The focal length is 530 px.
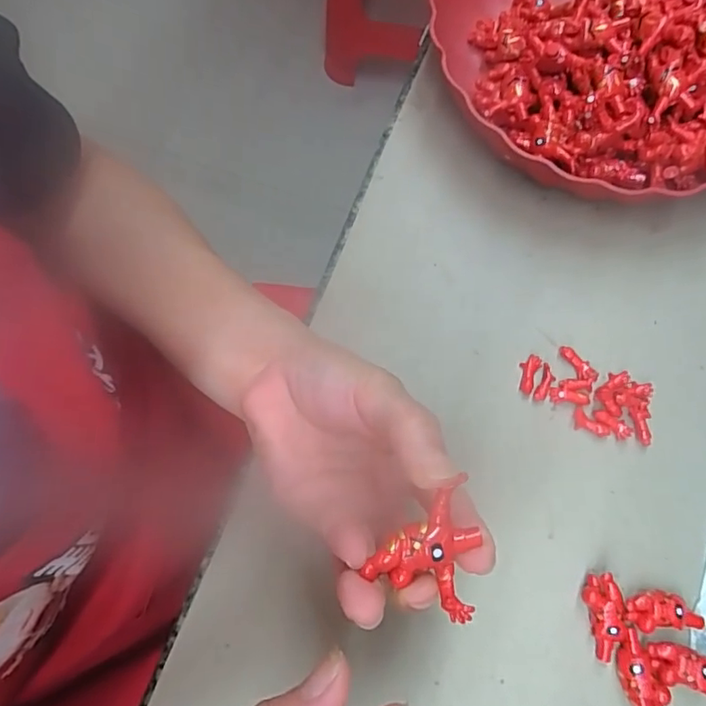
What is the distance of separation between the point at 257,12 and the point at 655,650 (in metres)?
1.833

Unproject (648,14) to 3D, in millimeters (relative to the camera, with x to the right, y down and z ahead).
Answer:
(178, -203, 295)

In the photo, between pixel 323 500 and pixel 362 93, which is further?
pixel 362 93

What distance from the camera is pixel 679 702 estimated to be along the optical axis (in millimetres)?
257

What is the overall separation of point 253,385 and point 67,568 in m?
0.116

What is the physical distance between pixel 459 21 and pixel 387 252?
0.568ft

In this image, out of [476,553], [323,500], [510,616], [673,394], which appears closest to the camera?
[476,553]

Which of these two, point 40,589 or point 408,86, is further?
point 408,86

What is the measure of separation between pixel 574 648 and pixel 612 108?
30.1 centimetres

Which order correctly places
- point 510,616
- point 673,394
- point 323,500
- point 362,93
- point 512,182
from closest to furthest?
point 323,500, point 510,616, point 673,394, point 512,182, point 362,93

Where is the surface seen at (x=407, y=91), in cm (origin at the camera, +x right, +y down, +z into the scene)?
(3.9, -18.3, 36.0)

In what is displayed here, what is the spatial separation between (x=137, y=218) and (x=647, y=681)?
357 mm

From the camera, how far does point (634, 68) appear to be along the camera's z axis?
0.989ft

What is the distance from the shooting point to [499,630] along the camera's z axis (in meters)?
0.272

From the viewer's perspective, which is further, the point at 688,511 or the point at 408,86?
the point at 408,86

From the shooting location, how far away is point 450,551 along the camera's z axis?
0.189 m

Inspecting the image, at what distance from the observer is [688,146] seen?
0.298 meters

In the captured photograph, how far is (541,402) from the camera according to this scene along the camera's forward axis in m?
0.302

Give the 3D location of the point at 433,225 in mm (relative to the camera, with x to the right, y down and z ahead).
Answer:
(52, -82, 332)

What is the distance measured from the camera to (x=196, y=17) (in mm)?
1742

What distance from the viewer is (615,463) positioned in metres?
0.292

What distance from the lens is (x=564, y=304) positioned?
1.044ft

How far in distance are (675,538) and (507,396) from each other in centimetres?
11.6
